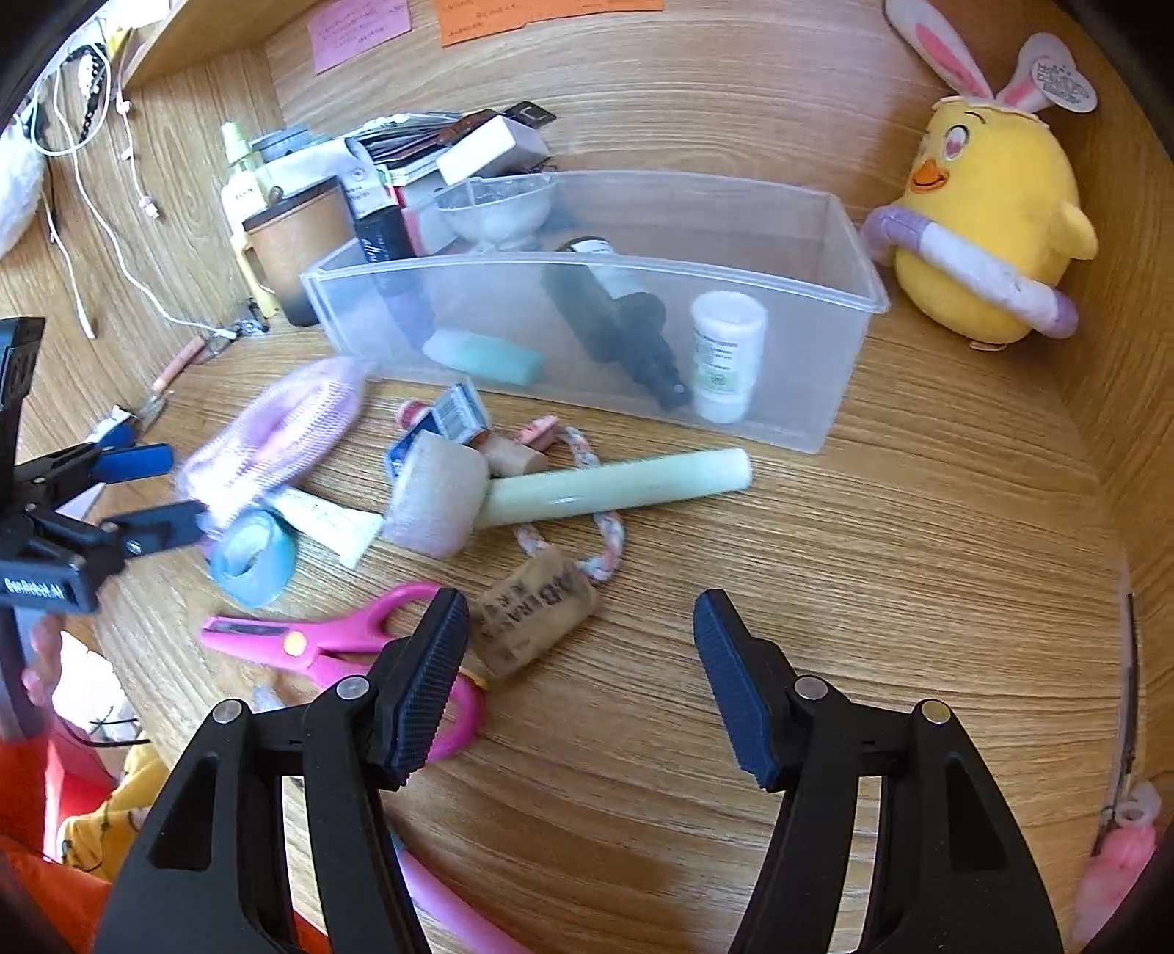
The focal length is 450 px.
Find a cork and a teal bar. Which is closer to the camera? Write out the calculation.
Cork: at (533, 613), depth: about 12.6 cm
Teal bar: at (485, 357), depth: about 19.8 cm
Depths: 12.6 < 19.8
Answer: cork
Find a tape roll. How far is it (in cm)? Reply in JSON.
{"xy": [274, 561], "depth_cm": 15.2}
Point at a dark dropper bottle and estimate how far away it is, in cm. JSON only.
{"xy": [617, 316], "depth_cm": 15.5}
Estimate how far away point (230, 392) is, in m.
0.280
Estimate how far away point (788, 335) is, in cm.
13.3
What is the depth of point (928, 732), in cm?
5.3
